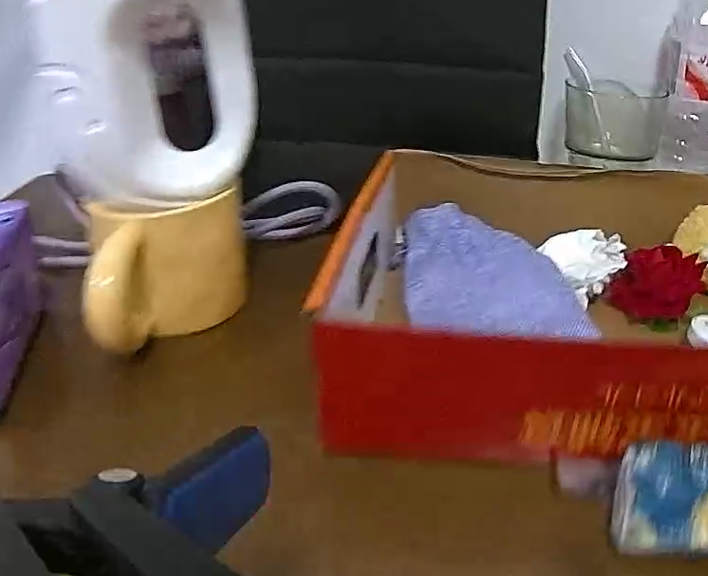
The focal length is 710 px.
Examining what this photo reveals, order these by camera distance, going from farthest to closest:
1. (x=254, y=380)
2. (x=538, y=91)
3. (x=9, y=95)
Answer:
(x=9, y=95) > (x=538, y=91) > (x=254, y=380)

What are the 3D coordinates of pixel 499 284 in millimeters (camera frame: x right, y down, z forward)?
(83, -2, 398)

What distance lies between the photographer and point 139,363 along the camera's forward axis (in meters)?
0.37

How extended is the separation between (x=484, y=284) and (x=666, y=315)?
0.353 ft

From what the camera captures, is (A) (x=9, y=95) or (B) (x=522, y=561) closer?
(B) (x=522, y=561)

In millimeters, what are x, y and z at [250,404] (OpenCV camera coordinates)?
(-51, 56, 339)

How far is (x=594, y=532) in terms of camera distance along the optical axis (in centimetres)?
25.5

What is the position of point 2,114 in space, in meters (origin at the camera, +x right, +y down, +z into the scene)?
(-0.381, -0.174, 0.672)

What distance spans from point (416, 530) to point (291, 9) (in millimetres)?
364

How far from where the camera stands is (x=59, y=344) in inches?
15.21

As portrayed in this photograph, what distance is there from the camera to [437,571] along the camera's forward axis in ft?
0.81

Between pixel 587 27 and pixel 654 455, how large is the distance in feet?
1.33

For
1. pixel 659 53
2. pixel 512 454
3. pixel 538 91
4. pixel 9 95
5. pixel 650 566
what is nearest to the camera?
pixel 650 566

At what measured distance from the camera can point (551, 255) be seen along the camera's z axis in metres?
0.42

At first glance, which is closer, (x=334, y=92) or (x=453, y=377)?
(x=453, y=377)

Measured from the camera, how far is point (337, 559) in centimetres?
25.4

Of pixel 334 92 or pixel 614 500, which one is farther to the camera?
pixel 334 92

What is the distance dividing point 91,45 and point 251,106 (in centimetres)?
9.8

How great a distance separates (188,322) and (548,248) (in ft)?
0.72

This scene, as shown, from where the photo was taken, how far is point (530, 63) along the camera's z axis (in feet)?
1.47

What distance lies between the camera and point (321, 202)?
0.50 meters

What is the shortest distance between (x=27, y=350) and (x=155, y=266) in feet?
0.32

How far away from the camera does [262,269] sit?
0.47 metres
